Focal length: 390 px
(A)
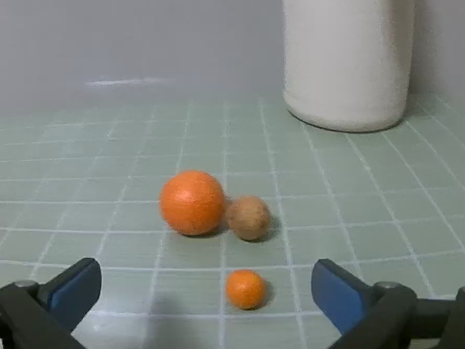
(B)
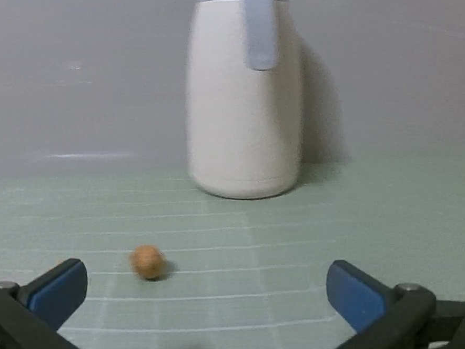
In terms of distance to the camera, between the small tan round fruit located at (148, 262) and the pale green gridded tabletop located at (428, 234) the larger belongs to the pale green gridded tabletop.
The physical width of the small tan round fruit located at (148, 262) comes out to 0.026 m.
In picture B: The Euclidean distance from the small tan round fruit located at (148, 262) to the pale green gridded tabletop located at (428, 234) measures 0.265 m.
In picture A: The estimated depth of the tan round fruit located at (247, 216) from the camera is 0.221 m.
